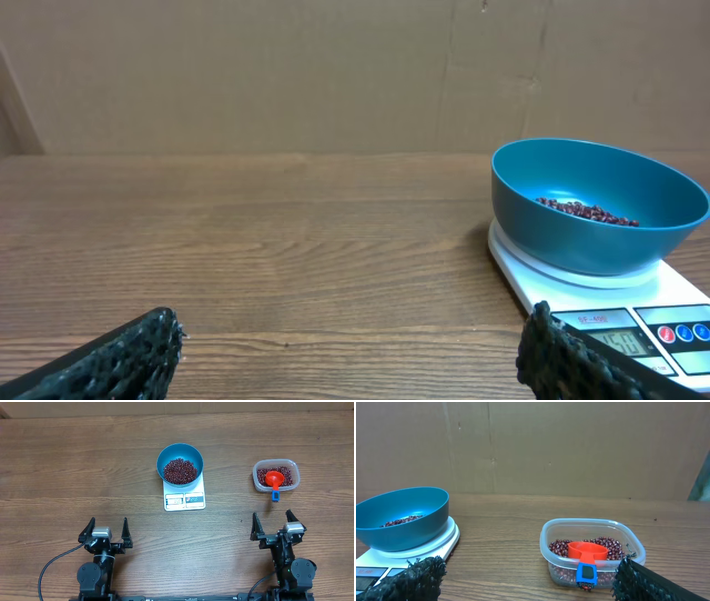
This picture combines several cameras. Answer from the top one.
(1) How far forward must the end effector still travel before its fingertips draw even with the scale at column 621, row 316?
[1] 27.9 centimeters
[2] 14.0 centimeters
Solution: 2
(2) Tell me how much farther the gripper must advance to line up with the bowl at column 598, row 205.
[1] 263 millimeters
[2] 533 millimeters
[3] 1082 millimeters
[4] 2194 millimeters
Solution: 1
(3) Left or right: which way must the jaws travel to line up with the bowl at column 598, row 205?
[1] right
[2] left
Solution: 1
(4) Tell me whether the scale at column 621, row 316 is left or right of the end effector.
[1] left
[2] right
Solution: 2
